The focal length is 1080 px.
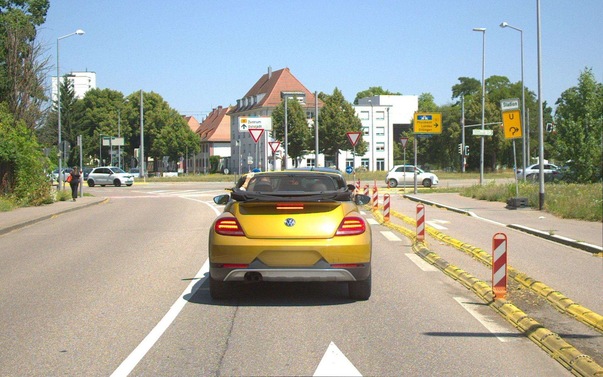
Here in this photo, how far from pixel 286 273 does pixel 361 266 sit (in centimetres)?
78

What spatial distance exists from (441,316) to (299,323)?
1.48 m

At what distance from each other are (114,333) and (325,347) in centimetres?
218

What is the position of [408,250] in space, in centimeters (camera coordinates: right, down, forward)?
(191, 115, 1884)

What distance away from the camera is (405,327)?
1006cm

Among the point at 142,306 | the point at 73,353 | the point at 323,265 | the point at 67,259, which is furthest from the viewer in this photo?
the point at 67,259

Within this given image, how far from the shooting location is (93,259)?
17876mm

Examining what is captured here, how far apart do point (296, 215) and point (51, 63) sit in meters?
40.9

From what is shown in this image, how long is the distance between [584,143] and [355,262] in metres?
47.0

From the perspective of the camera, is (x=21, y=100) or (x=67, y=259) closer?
(x=67, y=259)

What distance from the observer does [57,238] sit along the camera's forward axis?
24.1m

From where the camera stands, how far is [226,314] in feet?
35.9

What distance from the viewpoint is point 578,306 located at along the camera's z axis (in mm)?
10905

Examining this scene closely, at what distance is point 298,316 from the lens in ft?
35.3

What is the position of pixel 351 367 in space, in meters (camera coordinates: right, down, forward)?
(0.39, 1.37, 8.14)

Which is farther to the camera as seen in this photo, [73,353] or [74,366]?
[73,353]

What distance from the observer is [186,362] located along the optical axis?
8.35m

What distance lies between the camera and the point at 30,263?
58.3ft

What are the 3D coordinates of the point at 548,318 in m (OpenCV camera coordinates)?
(2.48, 1.32, 10.71)

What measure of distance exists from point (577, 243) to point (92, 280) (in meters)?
9.81

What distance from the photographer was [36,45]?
53.6 m

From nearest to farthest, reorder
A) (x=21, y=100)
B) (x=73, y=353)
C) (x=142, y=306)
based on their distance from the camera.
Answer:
(x=73, y=353) → (x=142, y=306) → (x=21, y=100)
